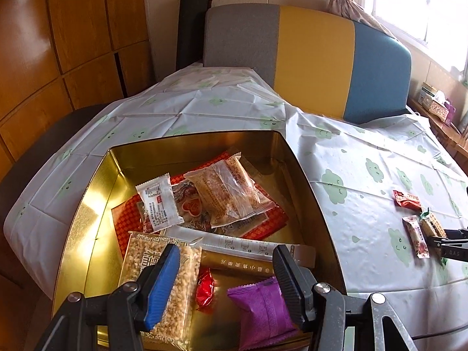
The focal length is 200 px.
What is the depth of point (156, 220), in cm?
21.4
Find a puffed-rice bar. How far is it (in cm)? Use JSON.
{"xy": [184, 288], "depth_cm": 16.3}
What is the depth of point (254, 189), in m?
0.23
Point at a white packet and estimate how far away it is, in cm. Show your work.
Position in the image: (160, 204)
Endpoints: (144, 208), (174, 198)
Apparent span = sqrt((174 - 144)^2 + (208 - 198)^2) = 32 px
Real span: about 3.8 cm
Distance = focal length * real span / apparent span = 200 * 3.8 / 32 = 23.8 cm
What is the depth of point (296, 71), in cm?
76.7
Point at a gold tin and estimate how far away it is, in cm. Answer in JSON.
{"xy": [77, 228], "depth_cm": 19.1}
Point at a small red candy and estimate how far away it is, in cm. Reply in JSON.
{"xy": [206, 290], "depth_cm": 16.8}
